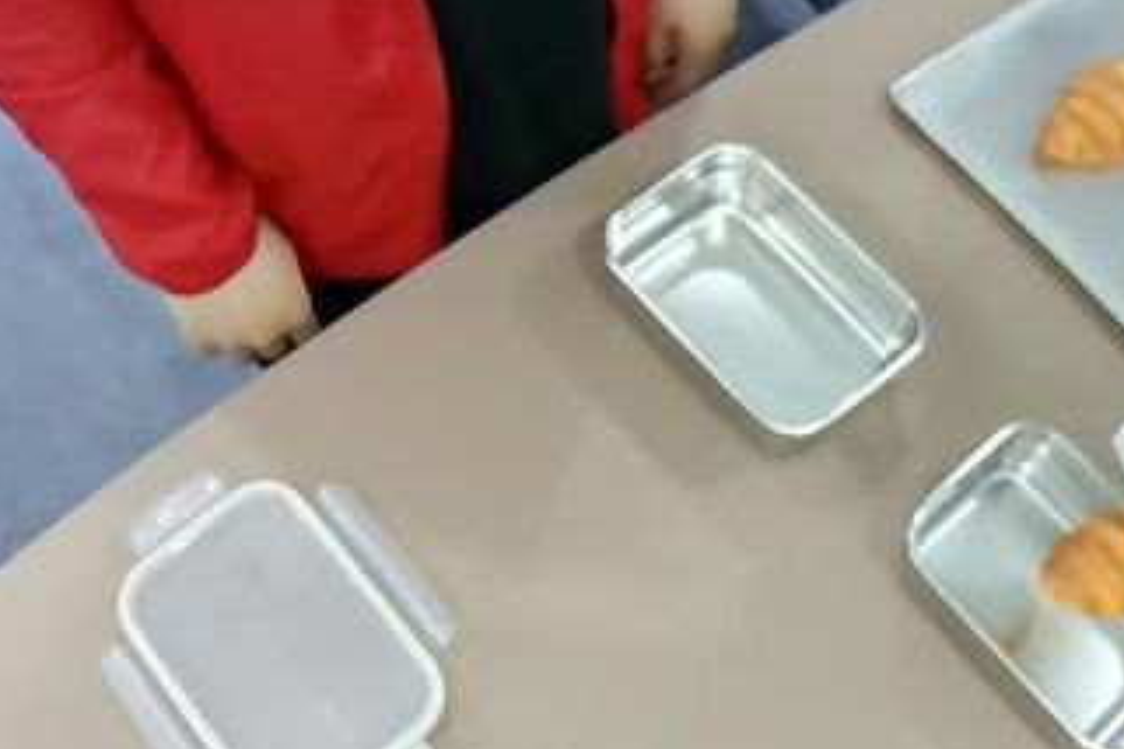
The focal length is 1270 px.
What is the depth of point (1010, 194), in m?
0.838
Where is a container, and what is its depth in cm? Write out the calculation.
Pixel: (751, 285)
Opposite edges: (652, 186), (863, 397)
Size in the image = sqrt((863 - 652)^2 + (397 - 186)^2) = 298 px
Physical size ≈ 18.5 cm
Distance = focal length * physical size / size in the image = 1270 * 18.5 / 298 = 78.8 cm
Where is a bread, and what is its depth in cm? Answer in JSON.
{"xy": [1108, 117], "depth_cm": 82.5}
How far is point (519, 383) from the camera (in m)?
0.765
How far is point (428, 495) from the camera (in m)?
0.739
